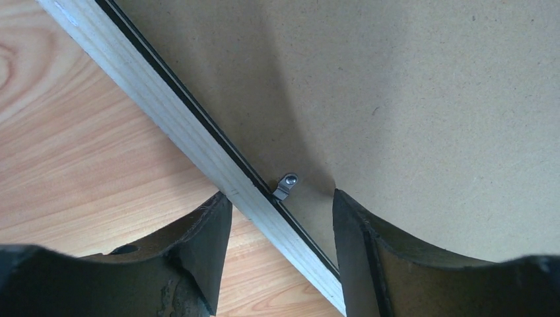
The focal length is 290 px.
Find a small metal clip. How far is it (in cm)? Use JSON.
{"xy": [288, 181], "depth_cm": 14.7}
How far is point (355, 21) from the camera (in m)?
0.112
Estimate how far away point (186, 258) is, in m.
0.076
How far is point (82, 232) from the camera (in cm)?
16.0
